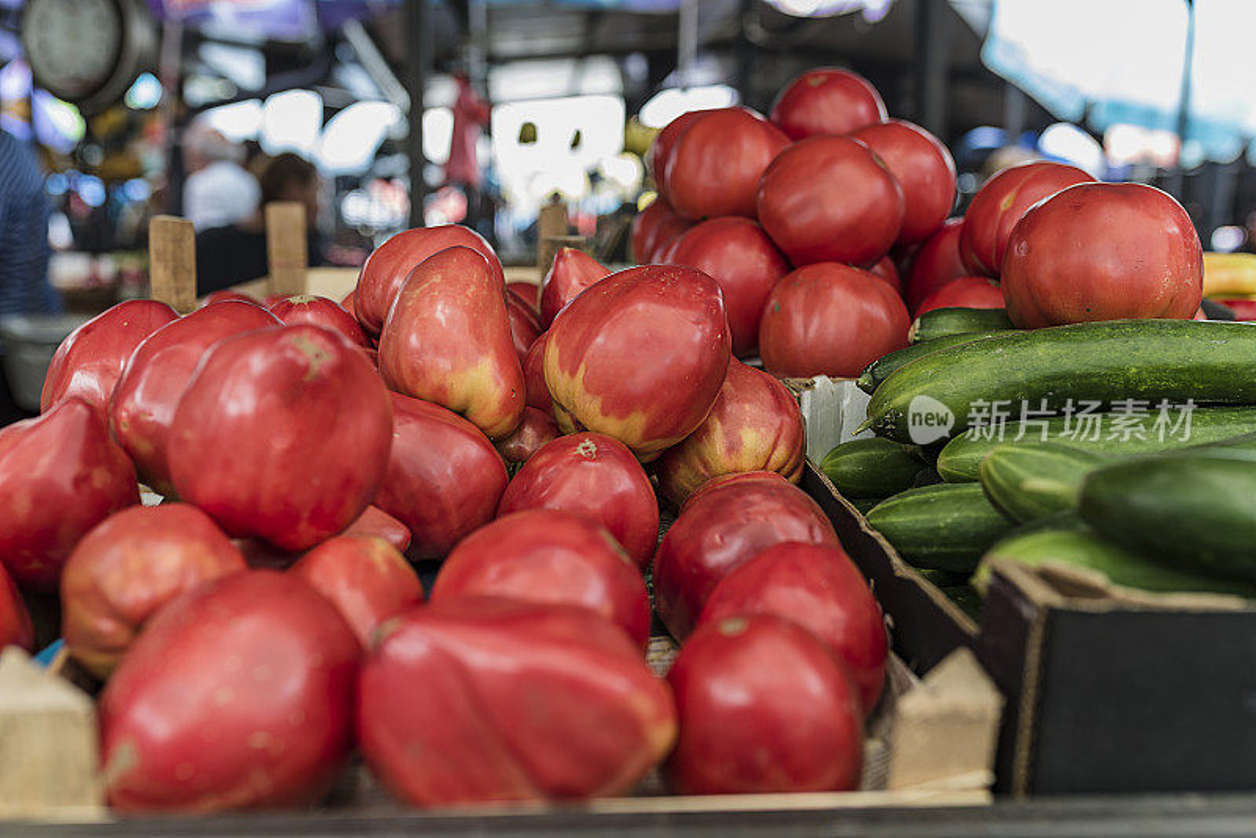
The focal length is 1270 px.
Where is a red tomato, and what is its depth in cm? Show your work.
Pixel: (509, 705)
Edge pixels: (358, 702), (672, 711)
Size in pixels = √((672 - 358)² + (711 - 702)²) = 314 px
Actual size ≈ 10.4 cm
Distance = focal length × actual size / size in pixels = 1270 × 10.4 / 314 = 42.1 cm
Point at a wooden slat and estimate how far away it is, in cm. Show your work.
Pixel: (173, 262)
Edge pixels: (167, 215), (179, 313)
Size in pixels = √((179 - 167)² + (313 - 215)²) = 99 px
Actual size ≈ 6.6 cm
Distance = focal length × actual size / size in pixels = 1270 × 6.6 / 99 = 84.7 cm
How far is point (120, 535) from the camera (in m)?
0.468
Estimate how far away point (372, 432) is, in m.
0.500
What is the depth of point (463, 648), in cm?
41.6
